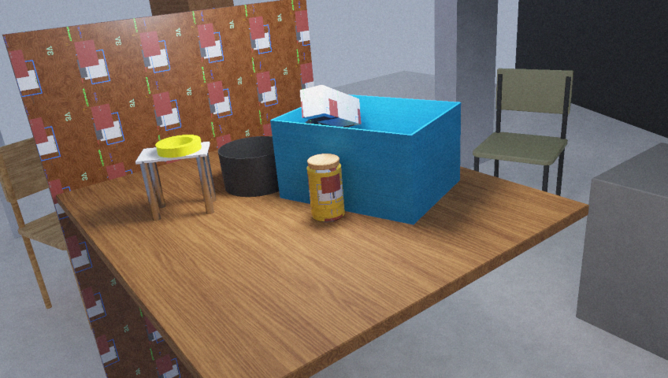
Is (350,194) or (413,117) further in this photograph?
(413,117)

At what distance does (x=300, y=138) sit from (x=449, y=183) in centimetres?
41.1

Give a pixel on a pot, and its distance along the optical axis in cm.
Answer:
[250, 170], 147.3 cm

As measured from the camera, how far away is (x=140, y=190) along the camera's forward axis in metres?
1.615

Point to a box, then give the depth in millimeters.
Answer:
[330, 106], 1388 millimeters

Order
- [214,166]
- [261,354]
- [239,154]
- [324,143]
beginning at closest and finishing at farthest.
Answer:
[261,354], [324,143], [239,154], [214,166]

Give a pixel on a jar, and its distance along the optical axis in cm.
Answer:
(325, 187), 128.1 cm

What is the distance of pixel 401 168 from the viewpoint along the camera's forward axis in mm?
1236

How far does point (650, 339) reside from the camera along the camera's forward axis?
2109mm

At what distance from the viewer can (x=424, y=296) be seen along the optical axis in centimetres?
100.5

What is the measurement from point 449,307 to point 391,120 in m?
1.260

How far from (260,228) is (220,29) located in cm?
82.9

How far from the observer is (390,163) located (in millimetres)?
1247

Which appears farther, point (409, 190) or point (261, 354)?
point (409, 190)

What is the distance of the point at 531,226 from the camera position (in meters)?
1.223

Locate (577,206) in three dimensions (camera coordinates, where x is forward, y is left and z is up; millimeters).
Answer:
(1296, -581, -42)

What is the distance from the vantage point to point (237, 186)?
1503 mm

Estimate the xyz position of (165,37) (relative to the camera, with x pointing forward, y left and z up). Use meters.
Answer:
(1.714, 0.532, 0.480)

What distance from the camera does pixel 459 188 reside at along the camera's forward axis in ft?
4.754

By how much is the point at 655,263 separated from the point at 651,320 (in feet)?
0.802
